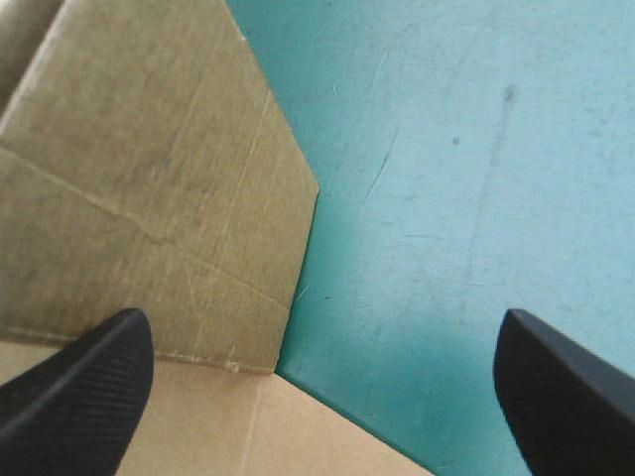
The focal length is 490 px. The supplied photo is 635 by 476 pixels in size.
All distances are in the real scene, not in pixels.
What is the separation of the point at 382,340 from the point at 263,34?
0.19 m

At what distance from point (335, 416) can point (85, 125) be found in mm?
187

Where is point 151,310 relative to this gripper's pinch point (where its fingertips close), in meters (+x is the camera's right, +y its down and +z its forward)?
(-0.045, -0.007, 0.009)

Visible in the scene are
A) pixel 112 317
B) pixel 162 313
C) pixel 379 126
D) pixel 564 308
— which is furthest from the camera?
pixel 379 126

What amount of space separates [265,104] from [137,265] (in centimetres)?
7.5

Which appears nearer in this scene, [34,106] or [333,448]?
[34,106]

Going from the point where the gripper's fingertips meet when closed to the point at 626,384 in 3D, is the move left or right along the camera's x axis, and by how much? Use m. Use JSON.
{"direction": "right", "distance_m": 0.052}

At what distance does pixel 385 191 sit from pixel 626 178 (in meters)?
0.12

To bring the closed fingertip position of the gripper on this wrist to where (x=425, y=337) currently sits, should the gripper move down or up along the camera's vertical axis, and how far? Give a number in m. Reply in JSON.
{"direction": "down", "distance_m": 0.027}

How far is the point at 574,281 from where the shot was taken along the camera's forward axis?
23.2 centimetres

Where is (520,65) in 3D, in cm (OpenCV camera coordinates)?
(10.8, -7.9, 26.3)

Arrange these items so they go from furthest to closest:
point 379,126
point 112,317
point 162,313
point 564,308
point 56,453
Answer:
point 379,126 > point 564,308 > point 162,313 > point 112,317 > point 56,453

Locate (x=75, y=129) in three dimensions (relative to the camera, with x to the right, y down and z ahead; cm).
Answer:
(-4.7, -1.7, 9.6)

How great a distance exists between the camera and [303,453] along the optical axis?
9.19 inches

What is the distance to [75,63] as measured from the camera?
0.09 m

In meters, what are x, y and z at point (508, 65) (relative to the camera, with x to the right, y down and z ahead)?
(0.103, -0.080, 0.264)

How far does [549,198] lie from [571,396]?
17.3cm

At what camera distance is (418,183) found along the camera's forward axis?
0.843ft

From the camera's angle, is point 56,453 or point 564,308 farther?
point 564,308

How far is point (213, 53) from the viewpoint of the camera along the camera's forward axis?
133 millimetres

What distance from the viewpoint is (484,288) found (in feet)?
0.78

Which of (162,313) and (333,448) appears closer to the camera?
(162,313)

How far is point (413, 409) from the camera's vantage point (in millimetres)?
230

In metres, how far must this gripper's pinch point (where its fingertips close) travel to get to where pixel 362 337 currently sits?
0.12

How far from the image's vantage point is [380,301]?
245mm

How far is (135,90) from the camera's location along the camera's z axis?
108 millimetres

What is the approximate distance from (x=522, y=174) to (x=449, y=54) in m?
0.08
